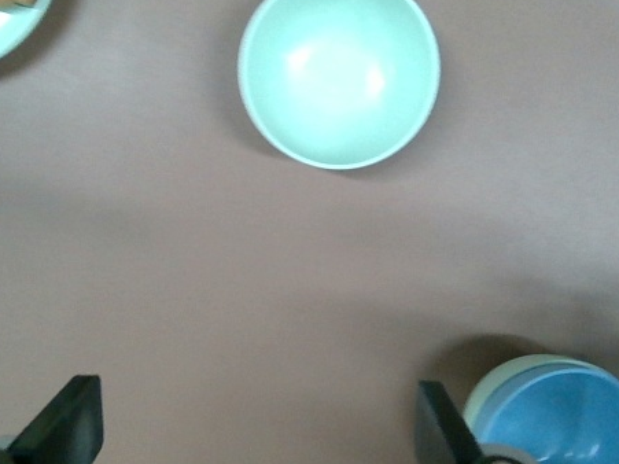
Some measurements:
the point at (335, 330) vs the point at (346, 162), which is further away The point at (335, 330)
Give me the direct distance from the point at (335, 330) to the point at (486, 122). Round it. 0.21 m
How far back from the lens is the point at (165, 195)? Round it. 0.42 m
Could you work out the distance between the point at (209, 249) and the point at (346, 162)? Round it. 0.13 m
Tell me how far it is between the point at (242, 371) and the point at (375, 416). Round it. 0.12 m
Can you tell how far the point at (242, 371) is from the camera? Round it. 0.44 m
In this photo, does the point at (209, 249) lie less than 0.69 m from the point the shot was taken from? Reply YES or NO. YES
